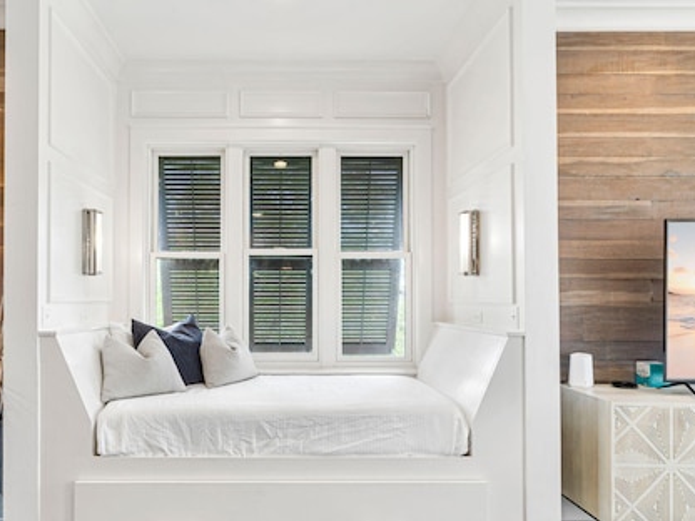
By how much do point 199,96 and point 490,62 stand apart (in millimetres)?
1700

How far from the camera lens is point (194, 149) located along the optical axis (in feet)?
12.8

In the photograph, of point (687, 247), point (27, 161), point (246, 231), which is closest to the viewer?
point (27, 161)

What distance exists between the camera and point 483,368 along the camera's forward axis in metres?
2.93

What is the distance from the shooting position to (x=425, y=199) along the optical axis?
13.1 feet

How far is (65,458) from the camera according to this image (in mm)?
2597

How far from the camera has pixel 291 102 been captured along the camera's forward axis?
3.88 m

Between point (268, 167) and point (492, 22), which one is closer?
point (492, 22)

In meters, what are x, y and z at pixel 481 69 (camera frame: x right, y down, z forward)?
(0.68, -0.98, 3.38)

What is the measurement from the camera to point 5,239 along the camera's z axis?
259 cm

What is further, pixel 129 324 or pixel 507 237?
pixel 129 324

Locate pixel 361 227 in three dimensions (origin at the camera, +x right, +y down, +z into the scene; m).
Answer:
(0.08, -0.21, 4.06)

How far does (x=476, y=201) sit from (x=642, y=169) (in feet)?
2.93

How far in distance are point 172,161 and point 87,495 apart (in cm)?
214

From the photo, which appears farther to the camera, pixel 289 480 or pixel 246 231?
pixel 246 231

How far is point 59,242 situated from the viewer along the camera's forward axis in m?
2.86

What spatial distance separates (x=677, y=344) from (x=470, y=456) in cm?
112

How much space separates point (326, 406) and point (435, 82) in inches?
86.4

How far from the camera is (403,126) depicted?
3969 mm

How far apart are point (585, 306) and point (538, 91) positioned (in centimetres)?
123

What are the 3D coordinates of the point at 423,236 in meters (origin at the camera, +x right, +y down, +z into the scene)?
(0.46, -0.15, 3.97)

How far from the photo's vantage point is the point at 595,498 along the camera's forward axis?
2856 millimetres

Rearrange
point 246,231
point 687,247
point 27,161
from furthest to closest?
point 246,231 > point 687,247 > point 27,161
